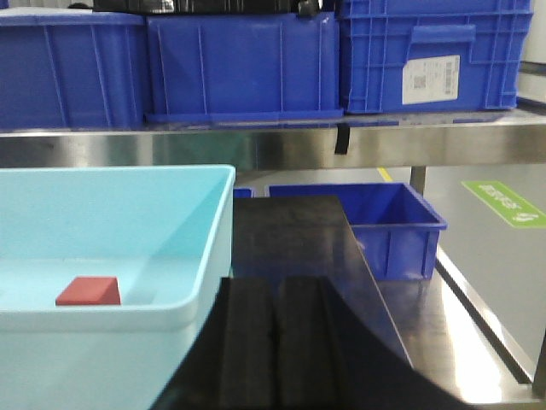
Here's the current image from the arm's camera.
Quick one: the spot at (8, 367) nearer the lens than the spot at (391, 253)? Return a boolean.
true
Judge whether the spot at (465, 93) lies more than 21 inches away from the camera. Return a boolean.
true
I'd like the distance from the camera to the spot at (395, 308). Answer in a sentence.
Along the camera's viewing axis, the spot at (395, 308) is 43.8 inches out.
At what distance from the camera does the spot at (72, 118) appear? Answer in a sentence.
The picture puts the spot at (72, 118) at a depth of 25.3 inches.
